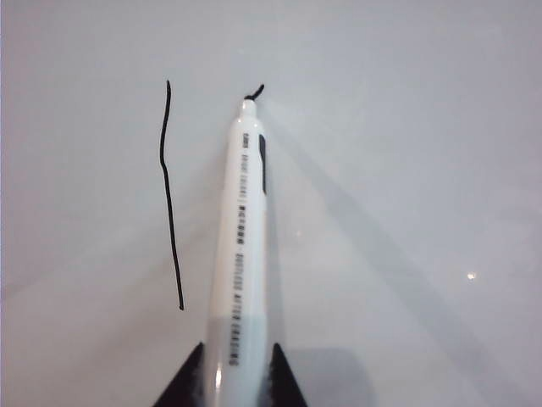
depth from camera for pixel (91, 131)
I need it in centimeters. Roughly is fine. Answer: It's 20 centimeters away.
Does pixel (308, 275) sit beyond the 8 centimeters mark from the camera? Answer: Yes
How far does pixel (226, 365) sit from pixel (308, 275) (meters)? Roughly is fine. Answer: My estimate is 0.10 meters.
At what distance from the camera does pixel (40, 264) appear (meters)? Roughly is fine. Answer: Around 0.25 meters.
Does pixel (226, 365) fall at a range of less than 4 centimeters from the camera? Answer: No
